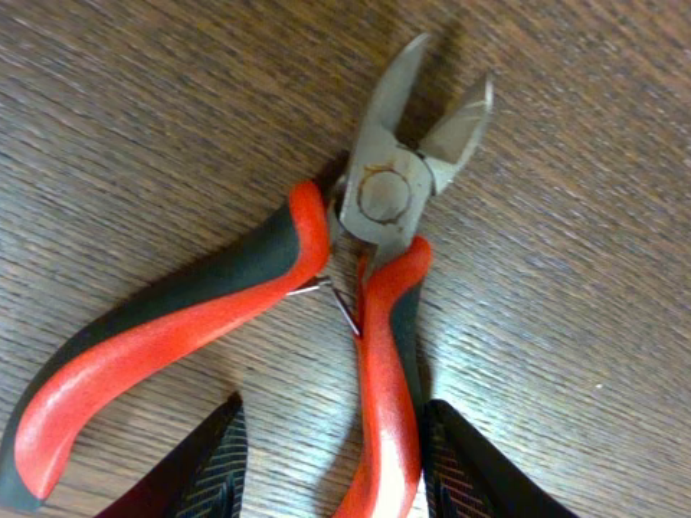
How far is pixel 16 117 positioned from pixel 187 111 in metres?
0.025

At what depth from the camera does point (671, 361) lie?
0.317ft

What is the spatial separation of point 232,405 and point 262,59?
6.2 centimetres

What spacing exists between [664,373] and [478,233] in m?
0.054

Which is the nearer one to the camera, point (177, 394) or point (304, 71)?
point (304, 71)

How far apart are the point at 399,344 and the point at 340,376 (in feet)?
0.056

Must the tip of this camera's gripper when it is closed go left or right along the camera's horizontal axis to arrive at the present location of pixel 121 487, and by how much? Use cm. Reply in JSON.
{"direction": "left", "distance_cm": 4.5}

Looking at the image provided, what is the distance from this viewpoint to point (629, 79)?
7.3 cm

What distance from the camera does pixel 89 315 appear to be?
81 millimetres

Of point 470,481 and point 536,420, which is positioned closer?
point 470,481

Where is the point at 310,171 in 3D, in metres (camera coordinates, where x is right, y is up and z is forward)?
(-0.006, 0.014, 0.074)

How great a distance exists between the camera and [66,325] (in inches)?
3.22

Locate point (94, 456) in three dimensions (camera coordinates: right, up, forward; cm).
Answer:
(-5.2, -4.1, 9.4)

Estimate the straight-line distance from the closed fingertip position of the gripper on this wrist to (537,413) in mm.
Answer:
44

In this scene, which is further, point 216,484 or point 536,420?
point 536,420

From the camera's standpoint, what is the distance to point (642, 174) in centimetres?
8.0

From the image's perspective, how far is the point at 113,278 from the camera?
0.259 feet

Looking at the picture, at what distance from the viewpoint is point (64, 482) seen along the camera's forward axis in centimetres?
9.6

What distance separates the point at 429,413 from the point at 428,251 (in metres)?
0.032

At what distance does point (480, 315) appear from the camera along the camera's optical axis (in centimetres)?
8.8

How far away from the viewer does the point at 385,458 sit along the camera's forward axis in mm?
87

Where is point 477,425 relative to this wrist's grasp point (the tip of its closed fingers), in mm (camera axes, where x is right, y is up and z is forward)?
(31, -1, 4)

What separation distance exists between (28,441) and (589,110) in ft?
0.368

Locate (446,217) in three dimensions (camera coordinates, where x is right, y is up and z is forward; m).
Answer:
(0.017, 0.007, 0.080)
